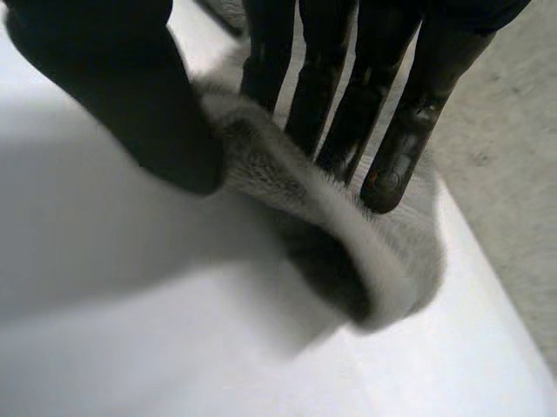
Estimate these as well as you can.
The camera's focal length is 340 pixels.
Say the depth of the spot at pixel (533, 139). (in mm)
It's roughly 558 mm from the lens.
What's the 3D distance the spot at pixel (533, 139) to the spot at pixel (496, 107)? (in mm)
They're about 79 mm apart.
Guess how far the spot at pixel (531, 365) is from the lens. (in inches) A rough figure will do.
Somewhere near 19 in.
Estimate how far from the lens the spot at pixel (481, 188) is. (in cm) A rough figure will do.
Roughly 61 cm from the viewpoint.
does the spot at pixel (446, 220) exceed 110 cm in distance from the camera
no
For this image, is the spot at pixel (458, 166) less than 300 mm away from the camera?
no
